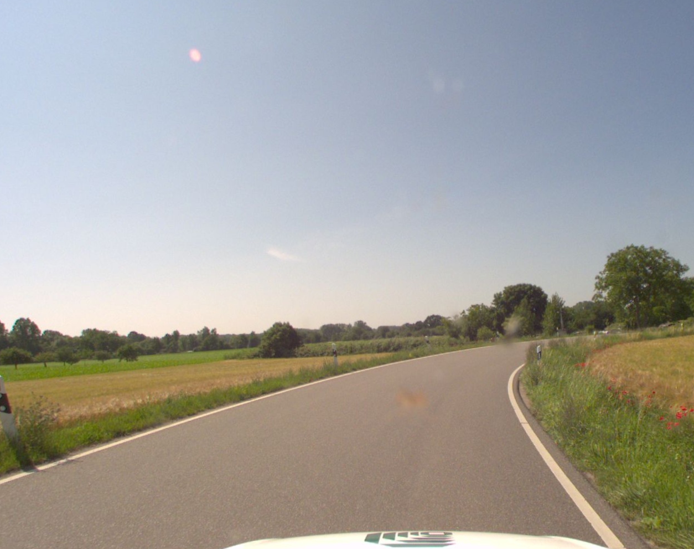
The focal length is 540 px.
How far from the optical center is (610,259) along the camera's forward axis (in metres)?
69.7

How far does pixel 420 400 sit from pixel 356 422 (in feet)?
9.67

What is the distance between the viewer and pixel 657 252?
69.5 meters

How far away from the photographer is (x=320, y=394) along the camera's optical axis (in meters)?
12.7

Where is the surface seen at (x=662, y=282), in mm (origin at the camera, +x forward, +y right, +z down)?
(67542, 42047, 943)

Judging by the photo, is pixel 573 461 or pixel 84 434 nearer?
pixel 573 461

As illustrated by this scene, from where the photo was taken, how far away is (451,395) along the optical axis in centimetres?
1195

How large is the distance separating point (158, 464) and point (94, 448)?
1.65 m

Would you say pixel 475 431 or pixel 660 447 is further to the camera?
pixel 475 431

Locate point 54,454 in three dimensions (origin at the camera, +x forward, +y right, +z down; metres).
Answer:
(6.86, -3.58, 2.22)

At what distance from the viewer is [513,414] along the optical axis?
9.10 m

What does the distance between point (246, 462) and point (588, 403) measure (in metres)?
5.60

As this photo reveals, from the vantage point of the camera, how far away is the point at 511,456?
6.06 m

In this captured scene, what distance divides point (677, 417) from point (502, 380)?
26.1ft

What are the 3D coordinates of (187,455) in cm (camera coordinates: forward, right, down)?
(669, -193, 222)

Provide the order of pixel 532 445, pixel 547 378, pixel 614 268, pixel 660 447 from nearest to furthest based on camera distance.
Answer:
pixel 660 447, pixel 532 445, pixel 547 378, pixel 614 268

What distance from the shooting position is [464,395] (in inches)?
466

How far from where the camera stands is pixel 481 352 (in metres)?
31.9

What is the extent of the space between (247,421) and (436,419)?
3207 millimetres

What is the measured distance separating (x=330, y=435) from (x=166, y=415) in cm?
333

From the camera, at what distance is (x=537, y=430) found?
7.49 meters

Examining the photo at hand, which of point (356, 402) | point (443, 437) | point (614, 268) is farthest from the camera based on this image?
point (614, 268)

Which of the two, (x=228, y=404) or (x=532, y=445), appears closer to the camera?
(x=532, y=445)
